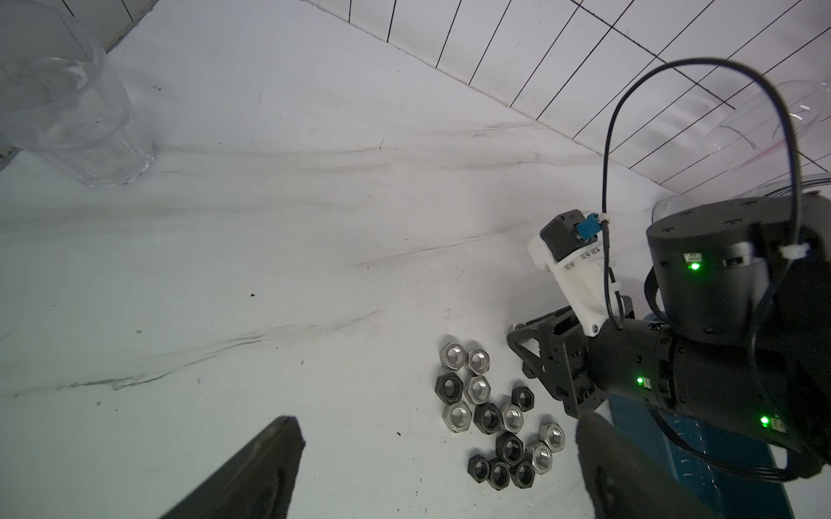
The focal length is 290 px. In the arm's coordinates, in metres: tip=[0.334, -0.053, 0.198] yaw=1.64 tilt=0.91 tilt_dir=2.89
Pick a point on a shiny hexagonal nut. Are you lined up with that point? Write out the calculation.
Shiny hexagonal nut: at (457, 417)
Going straight down, the gripper lands at: (349, 399)
Error right in the picture ≈ 0.101 m
Error up in the picture ≈ -0.016 m
Picture right, in the arm's axes = (cos(yaw), sin(yaw)) = (cos(1.64), sin(1.64)) = (-0.069, 0.998)
Picture up, in the arm's axes = (-sin(yaw), cos(yaw)) = (-0.998, -0.069)
Move = error right × picture right + error up × picture up = 0.101 × (-0.069, 0.998) + (-0.016) × (-0.998, -0.069) = (0.009, 0.102) m
Goal = tip + move = (0.334, -0.053) + (0.009, 0.102) = (0.343, 0.049) m
Length of the move = √(0.009² + 0.102²) = 0.102 m
Lined up (within 0.02 m)? 0.102 ≥ 0.02, so no
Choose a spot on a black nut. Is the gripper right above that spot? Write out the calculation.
Black nut: at (448, 384)
Going straight down, the gripper lands at: (349, 399)
Error right in the picture ≈ 0.094 m
Error up in the picture ≈ 0.012 m
Picture right, in the arm's axes = (cos(yaw), sin(yaw)) = (cos(1.64), sin(1.64)) = (-0.069, 0.998)
Picture up, in the arm's axes = (-sin(yaw), cos(yaw)) = (-0.998, -0.069)
Move = error right × picture right + error up × picture up = 0.094 × (-0.069, 0.998) + 0.012 × (-0.998, -0.069) = (-0.018, 0.093) m
Goal = tip + move = (0.334, -0.053) + (-0.018, 0.093) = (0.316, 0.040) m
Length of the move = √((-0.018)² + 0.093²) = 0.095 m
Lined up (within 0.02 m)? 0.095 ≥ 0.02, so no
